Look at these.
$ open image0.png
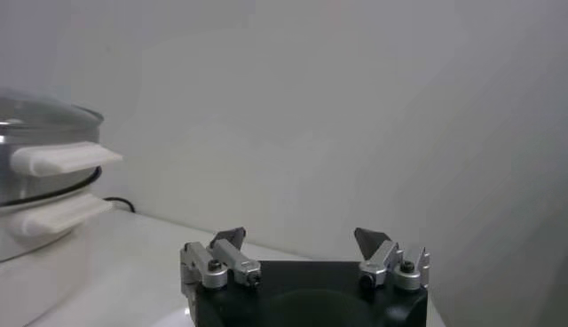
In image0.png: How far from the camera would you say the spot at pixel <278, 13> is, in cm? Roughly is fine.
about 52 centimetres

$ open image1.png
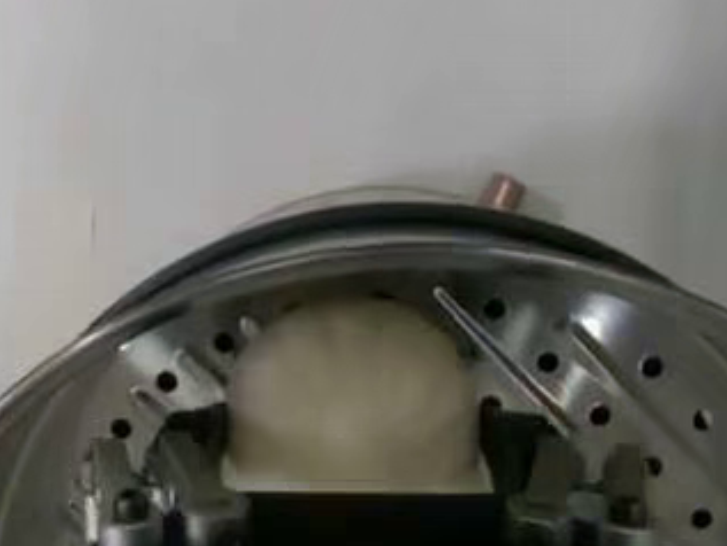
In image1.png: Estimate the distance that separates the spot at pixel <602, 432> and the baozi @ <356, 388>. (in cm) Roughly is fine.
about 9 centimetres

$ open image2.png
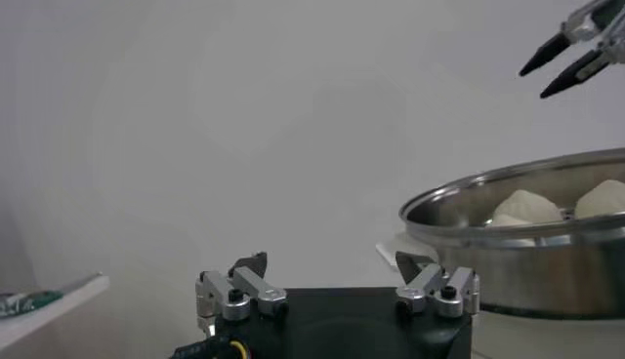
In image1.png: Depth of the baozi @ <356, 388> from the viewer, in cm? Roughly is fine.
about 22 centimetres

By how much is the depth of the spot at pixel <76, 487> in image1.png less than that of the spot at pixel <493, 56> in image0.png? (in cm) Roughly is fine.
20 centimetres

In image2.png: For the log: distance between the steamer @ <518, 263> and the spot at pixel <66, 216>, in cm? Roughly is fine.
about 80 centimetres

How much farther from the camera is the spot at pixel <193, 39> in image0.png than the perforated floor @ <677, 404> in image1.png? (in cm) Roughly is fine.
30 centimetres

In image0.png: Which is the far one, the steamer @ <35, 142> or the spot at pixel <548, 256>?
the spot at pixel <548, 256>

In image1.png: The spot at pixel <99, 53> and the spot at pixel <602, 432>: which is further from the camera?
the spot at pixel <99, 53>

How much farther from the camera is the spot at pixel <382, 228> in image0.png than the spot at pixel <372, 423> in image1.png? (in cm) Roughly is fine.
31 centimetres

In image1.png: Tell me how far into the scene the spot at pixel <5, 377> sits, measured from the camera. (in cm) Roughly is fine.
about 39 centimetres

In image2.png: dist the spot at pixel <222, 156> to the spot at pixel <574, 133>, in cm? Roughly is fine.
about 71 centimetres

